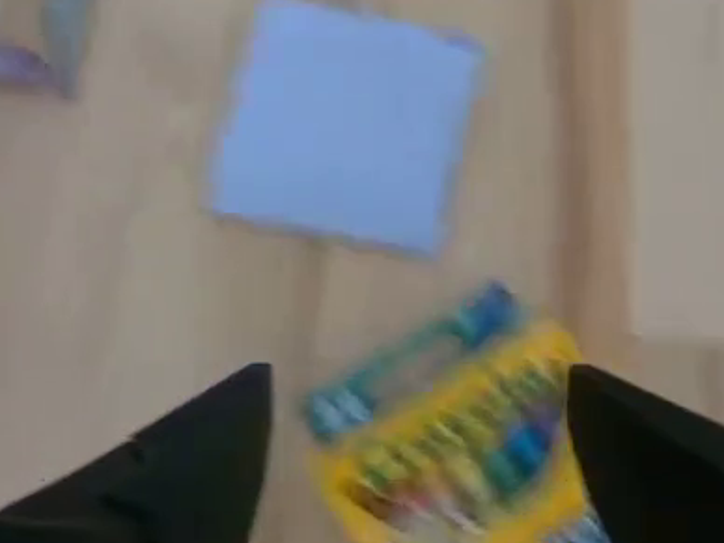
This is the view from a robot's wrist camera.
> Give me the range from the camera to the spot at column 676, row 8.
21.3 cm.
> What is the distance between the camera and the spot at column 357, row 159?
Approximately 20.4 cm.
> Q: distance between the spot at column 676, row 8 and the spot at column 351, row 264?
Approximately 14.7 cm.
> In this photo, does the spot at column 581, row 28 lie less than 10 cm from the point the shot was taken from? Write 1 for yes and 0 for no.
0
> What's the depth of the spot at column 256, row 51 in this frame?
About 22.4 cm from the camera.
> At what distance from the camera does the spot at column 351, row 264 appear?
19.8 cm, roughly.
> I want to know how far the spot at column 445, row 256 is from the camera.
It's about 19.5 cm away.
> What's the spatial distance between the spot at column 357, row 159 and the spot at column 252, row 165?
It's about 3.6 cm.
